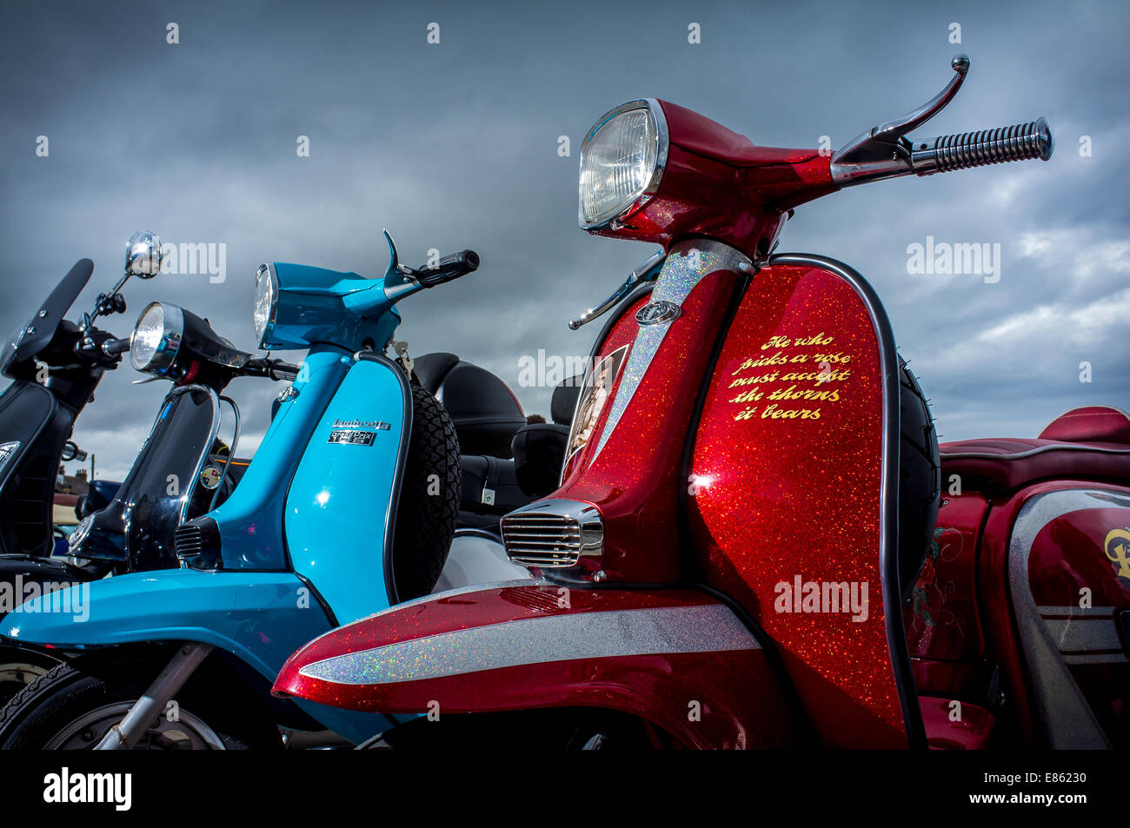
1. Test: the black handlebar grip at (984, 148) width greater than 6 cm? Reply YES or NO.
NO.
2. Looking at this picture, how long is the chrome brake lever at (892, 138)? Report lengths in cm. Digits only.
18.7
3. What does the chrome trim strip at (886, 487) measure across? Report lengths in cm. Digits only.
1.7
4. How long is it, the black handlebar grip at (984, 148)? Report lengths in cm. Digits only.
14.9
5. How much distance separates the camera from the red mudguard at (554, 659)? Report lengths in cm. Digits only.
87.9
